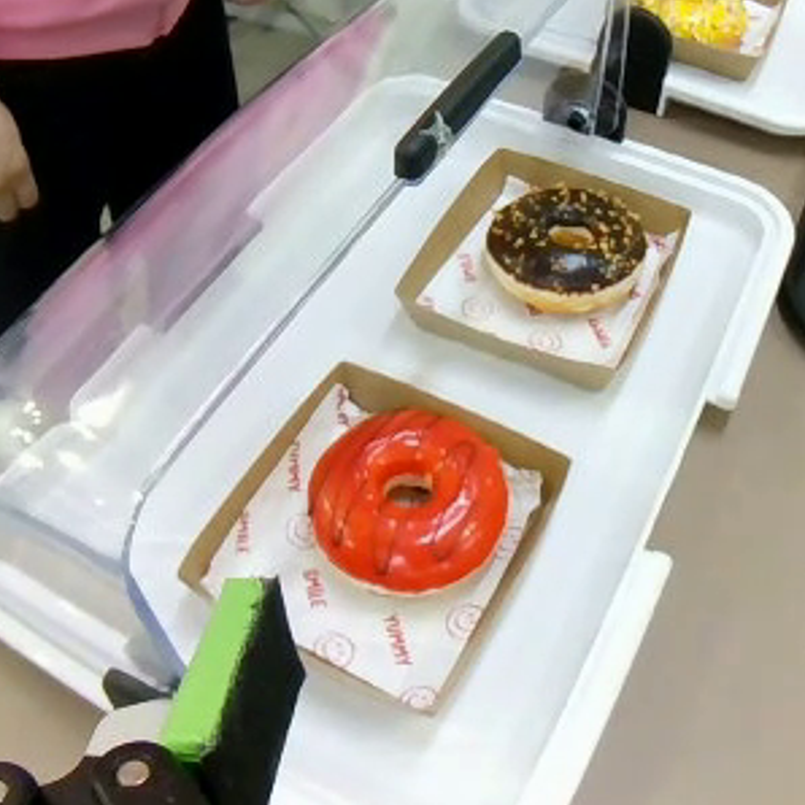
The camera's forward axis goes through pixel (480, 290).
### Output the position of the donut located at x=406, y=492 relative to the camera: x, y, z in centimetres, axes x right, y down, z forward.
[-3.5, 9.6, 45.5]

